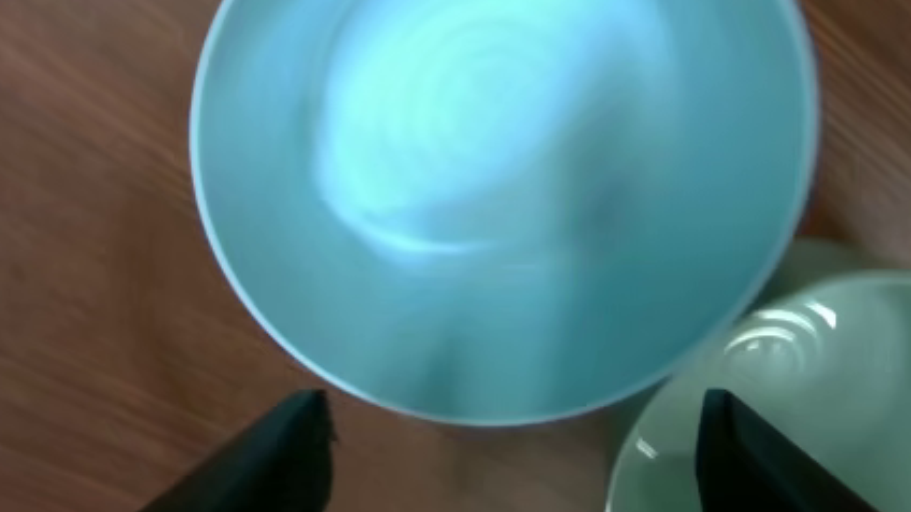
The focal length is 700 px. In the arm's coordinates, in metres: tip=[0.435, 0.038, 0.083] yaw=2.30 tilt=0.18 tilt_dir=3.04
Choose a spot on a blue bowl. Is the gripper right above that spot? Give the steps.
Blue bowl: pixel (505, 123)
Spot straight below the gripper: (469, 187)
Offset right in the picture ≈ 0.010 m
Offset up in the picture ≈ 0.017 m
Picture right, in the arm's axes = (cos(yaw), sin(yaw)) = (cos(2.30), sin(2.30)) = (-0.666, 0.746)
Picture up, in the arm's axes = (-sin(yaw), cos(yaw)) = (-0.746, -0.666)
Move = offset right · picture right + offset up · picture up = 0.010 · (-0.666, 0.746) + 0.017 · (-0.746, -0.666) = (-0.019, -0.004) m
Target = tip + move = (0.435, 0.038) + (-0.019, -0.004) = (0.416, 0.034) m
Length of the move = √((-0.019)² + (-0.004)²) = 0.019 m
Lined up (within 0.02 m)? 0.019 < 0.02, so yes
